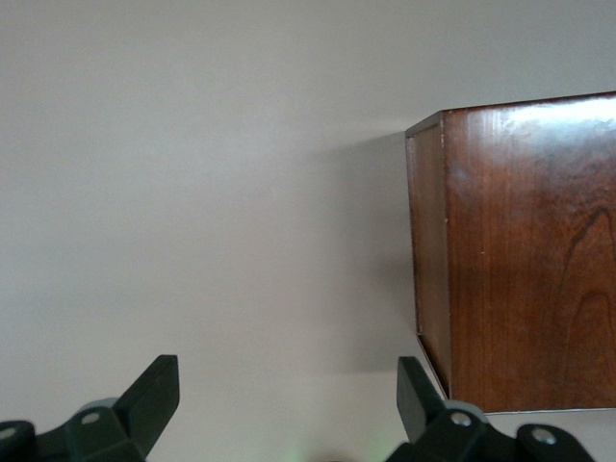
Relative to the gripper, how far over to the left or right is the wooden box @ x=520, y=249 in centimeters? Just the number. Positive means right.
+23.1

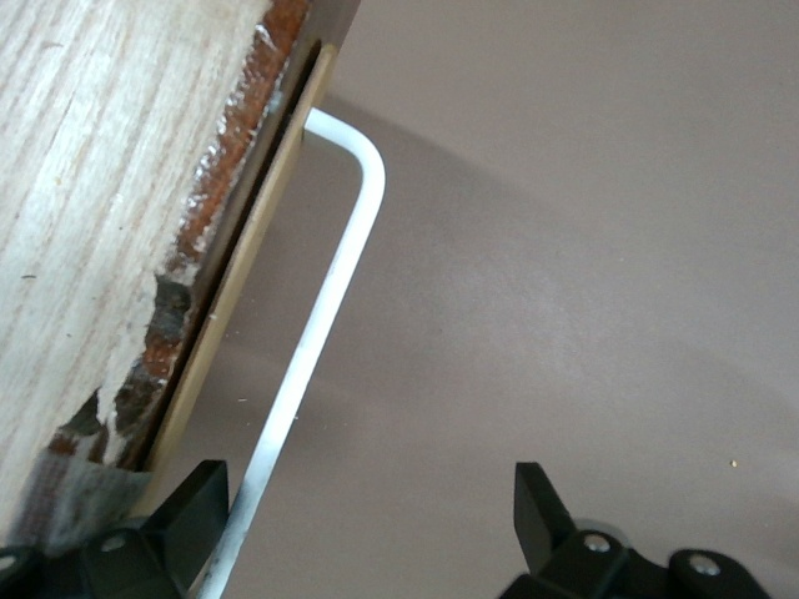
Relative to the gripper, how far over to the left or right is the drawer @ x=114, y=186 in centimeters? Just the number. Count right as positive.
-5.3

